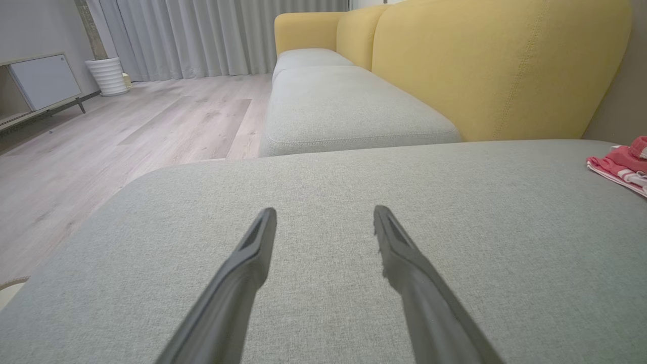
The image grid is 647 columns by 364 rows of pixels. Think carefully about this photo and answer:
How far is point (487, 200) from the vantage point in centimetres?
31.9

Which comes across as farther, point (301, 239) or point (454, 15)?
point (454, 15)

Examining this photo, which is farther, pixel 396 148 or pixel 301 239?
pixel 396 148

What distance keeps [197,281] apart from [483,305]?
10.45 inches

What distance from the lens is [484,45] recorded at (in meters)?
0.63

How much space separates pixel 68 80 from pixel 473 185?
2956mm

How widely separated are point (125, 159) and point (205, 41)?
2.63m

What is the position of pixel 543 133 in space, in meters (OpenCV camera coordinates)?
(0.578, -0.153, 0.626)

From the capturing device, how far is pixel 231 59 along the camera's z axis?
10.936 feet

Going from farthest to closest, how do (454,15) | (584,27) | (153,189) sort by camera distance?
(454,15), (584,27), (153,189)

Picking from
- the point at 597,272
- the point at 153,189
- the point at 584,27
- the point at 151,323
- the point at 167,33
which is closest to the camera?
the point at 151,323

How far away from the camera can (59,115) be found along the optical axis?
2106 mm

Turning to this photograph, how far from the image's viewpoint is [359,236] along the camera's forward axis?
277mm

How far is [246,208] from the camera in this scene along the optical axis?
1.077ft

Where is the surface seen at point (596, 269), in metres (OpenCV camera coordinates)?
(0.274, 0.077, 0.232)

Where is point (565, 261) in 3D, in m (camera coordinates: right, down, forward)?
(0.247, 0.071, 0.241)

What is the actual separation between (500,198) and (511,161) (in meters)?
0.14

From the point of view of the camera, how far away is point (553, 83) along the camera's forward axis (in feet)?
1.81

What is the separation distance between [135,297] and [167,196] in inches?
6.99

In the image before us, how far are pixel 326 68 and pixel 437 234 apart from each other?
1310 millimetres

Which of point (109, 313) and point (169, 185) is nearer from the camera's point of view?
point (109, 313)

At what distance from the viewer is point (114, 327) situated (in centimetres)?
20.6

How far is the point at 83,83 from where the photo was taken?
2.45 meters
